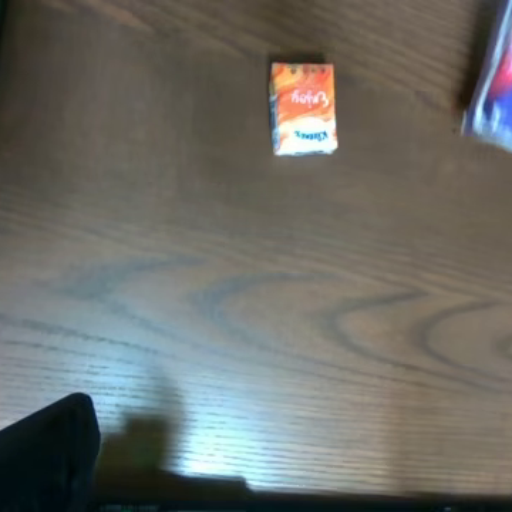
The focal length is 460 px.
Is the orange packet small enough across to fit a 2 cm opening? (Y/N)

N.

Along its longest axis, how long is the orange packet? Reply in plain English.

In the real world, the longest dimension of the orange packet is about 7.6 cm.

